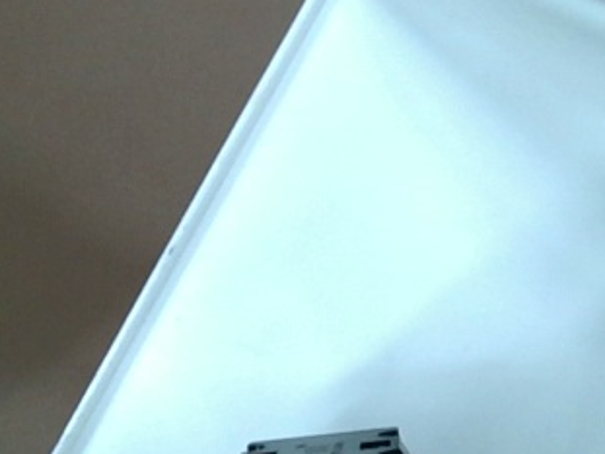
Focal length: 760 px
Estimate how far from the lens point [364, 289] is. 27.0cm
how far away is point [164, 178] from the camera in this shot 39.7cm
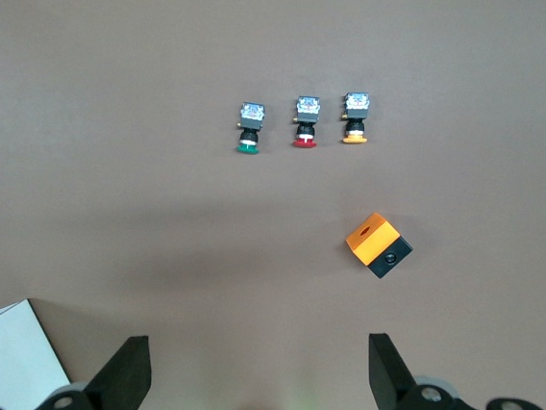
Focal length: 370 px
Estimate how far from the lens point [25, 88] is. 62.9cm
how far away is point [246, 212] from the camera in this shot 65.3cm
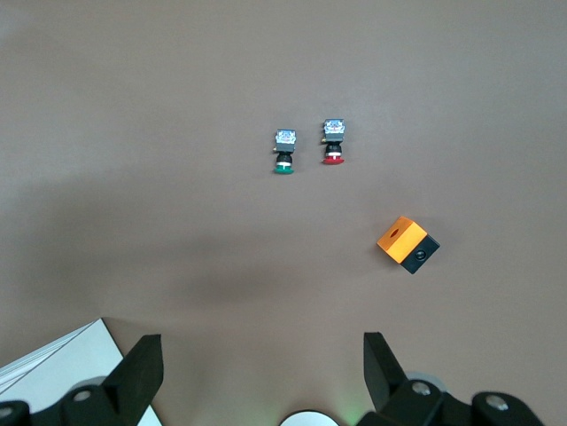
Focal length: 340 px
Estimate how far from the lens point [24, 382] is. 49.8cm
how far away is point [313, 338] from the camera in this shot 70.8cm
